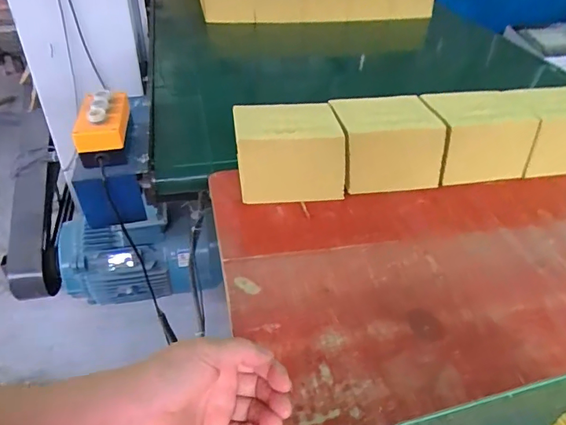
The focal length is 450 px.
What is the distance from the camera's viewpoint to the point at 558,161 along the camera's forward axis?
798mm

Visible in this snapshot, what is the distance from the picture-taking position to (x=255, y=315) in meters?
0.540

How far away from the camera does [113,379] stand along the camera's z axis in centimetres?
30.7

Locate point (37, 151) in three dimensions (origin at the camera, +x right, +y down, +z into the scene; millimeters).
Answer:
(-783, -193, 1425)

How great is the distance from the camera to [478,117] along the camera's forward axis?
0.750m

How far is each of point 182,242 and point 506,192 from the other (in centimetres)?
85.8

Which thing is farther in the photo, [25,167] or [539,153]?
[25,167]

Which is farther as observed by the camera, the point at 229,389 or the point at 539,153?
the point at 539,153

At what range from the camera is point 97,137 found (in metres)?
0.700

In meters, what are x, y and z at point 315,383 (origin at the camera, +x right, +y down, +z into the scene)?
(0.034, 0.180, 0.470)

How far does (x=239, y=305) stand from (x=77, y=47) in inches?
35.99

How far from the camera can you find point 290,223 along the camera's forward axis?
67.2 centimetres

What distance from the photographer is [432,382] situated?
471 mm

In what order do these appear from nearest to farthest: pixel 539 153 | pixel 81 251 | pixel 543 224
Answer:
pixel 543 224 → pixel 539 153 → pixel 81 251

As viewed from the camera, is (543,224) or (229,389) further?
(543,224)

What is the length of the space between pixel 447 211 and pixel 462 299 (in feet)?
0.633

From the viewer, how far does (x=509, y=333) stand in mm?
532

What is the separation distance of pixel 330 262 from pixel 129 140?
0.447m

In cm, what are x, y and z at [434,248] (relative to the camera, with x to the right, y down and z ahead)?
(22.4, 5.3, 65.6)

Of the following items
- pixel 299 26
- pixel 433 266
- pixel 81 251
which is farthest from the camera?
pixel 299 26

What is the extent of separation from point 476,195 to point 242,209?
0.399 metres

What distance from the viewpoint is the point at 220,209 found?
72.4cm

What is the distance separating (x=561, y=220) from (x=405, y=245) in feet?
0.844
